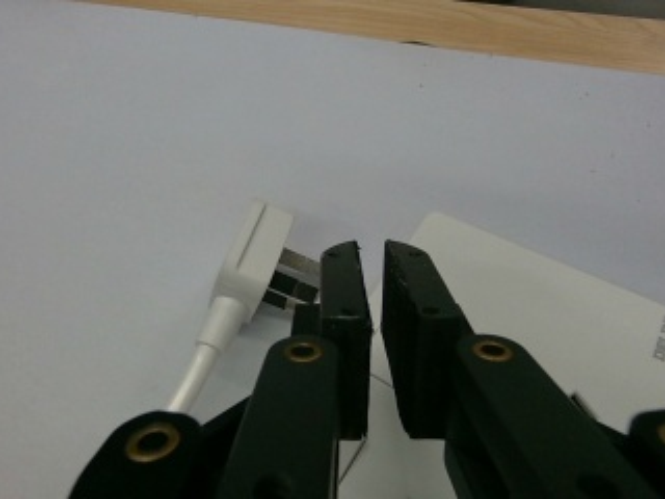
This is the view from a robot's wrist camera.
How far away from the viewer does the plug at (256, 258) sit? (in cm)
Close to 14.5 centimeters.

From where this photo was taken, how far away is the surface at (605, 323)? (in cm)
12.9 centimeters or so.

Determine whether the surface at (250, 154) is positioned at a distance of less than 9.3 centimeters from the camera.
no

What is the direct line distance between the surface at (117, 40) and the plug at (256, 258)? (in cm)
Around 24.8 centimeters.

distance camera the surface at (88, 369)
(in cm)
The surface at (88, 369) sits about 16.3 centimeters away.

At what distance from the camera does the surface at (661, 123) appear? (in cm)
20.8 centimeters from the camera.

